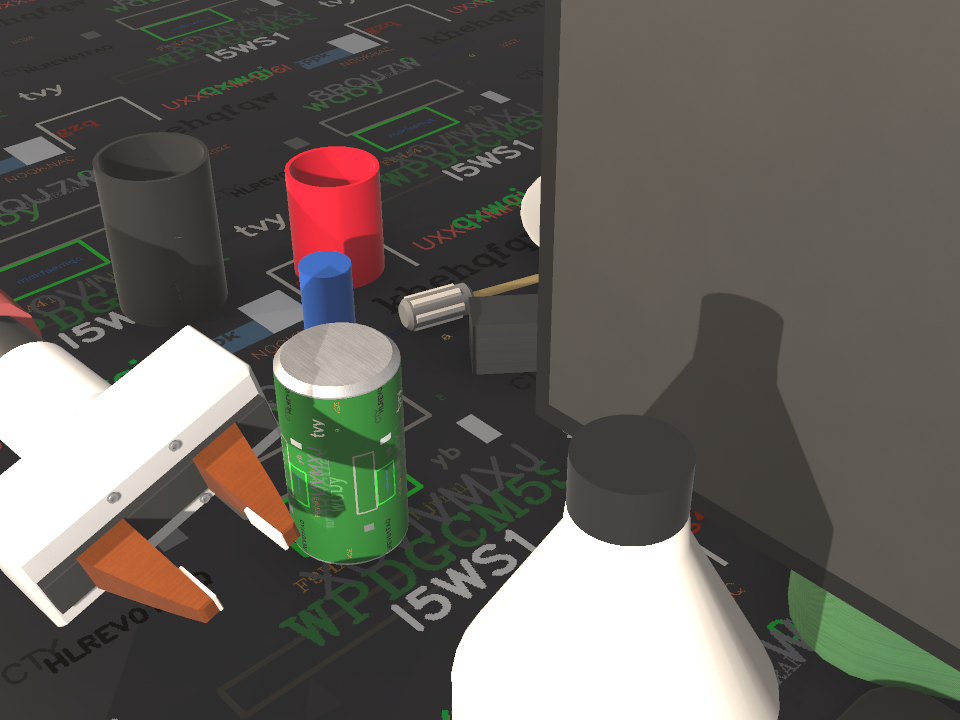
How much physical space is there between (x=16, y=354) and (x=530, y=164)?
0.59m

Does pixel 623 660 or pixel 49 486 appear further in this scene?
pixel 49 486

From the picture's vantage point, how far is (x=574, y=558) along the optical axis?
0.32 meters

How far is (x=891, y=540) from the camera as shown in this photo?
0.49 m

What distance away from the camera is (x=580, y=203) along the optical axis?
21.16 inches

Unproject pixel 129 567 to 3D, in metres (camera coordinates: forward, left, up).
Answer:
(0.539, 0.145, -0.086)

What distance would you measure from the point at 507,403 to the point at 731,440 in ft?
1.06

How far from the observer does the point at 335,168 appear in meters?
0.97

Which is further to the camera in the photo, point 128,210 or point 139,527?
point 128,210

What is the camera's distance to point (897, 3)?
1.302 feet

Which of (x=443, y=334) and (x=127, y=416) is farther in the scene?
(x=443, y=334)

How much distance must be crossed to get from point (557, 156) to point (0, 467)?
17.18 inches

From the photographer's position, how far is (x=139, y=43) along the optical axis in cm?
134.9

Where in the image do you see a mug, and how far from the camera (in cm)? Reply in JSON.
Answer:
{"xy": [162, 228], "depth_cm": 87.1}

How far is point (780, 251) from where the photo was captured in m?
0.47

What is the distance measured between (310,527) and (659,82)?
336mm

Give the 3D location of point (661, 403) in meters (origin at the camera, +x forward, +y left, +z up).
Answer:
(0.551, -0.077, -0.018)

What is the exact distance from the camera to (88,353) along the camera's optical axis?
88.9 centimetres
